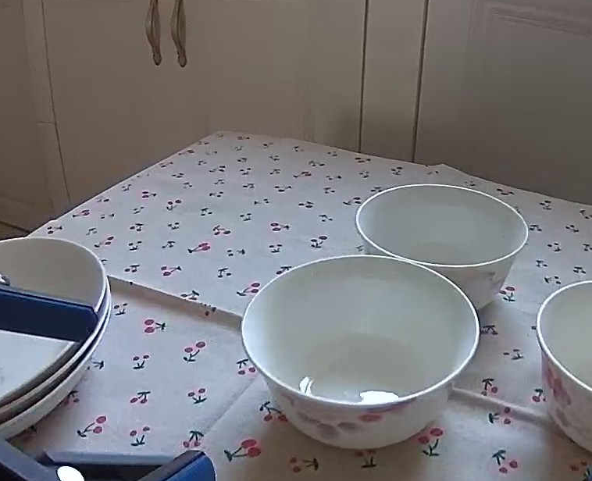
Give me the range from the camera to the spot at (78,58). Give it in inches. Return JSON. -> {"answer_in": 43}
depth of the spot at (335,0)
Give it in inches. Return JSON. -> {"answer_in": 31}
Which is at less depth: the spot at (30,76) or the spot at (493,366)? Return JSON. -> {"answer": "spot at (493,366)"}
From the camera, how far is the spot at (37,277), in inches? Return JSON. -> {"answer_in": 15}
Looking at this photo, what's the depth of the spot at (270,16), in inches? Return JSON. -> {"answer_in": 33}
How far away from the viewer does the spot at (447,460) sit, in inches? Return JSON. -> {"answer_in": 10}
Could you work out the distance between the spot at (78,58) and the spot at (30,76), in inches? Return JSON. -> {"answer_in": 7}
